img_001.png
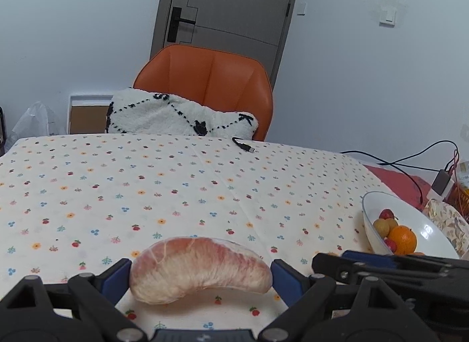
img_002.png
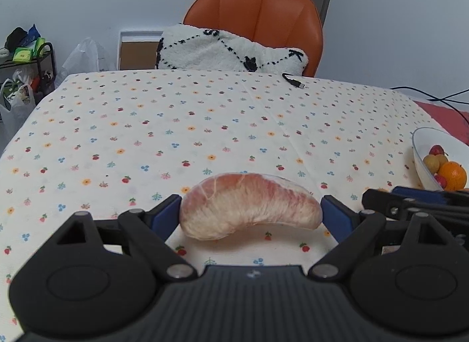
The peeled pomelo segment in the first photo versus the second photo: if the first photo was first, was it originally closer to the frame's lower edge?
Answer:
Yes
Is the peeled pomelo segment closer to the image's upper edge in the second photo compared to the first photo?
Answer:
Yes
